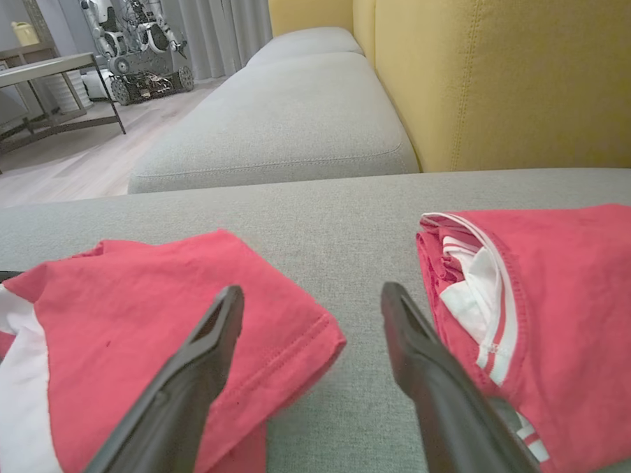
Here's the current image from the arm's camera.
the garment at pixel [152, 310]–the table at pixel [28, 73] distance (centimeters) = 223.5
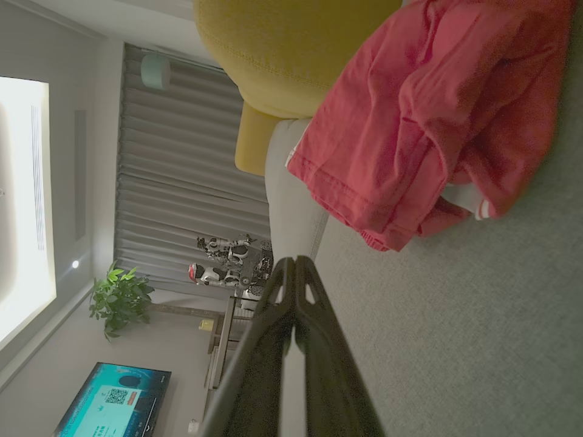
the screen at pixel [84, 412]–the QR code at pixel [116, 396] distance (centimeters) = 25.8
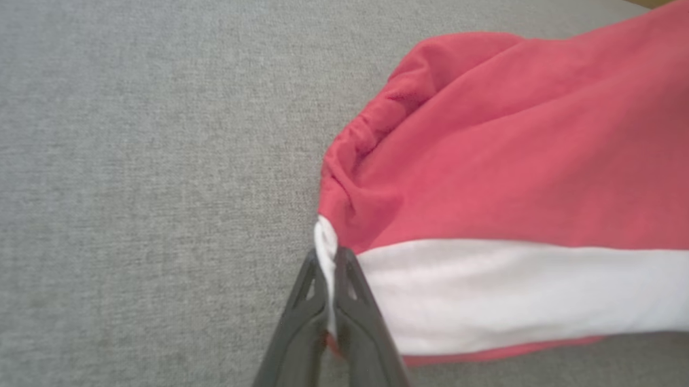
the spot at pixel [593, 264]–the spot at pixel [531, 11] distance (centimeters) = 22.7
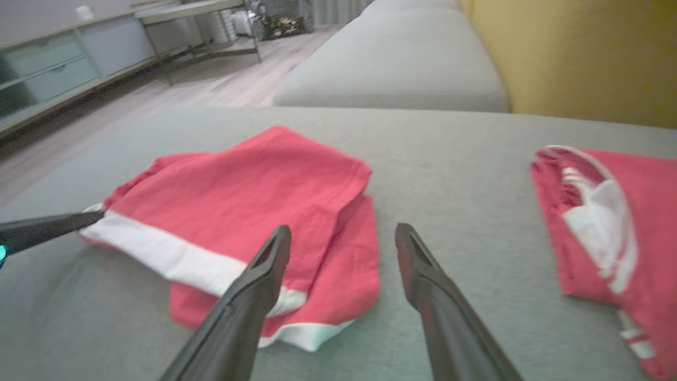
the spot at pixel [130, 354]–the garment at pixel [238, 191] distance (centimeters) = 14.7
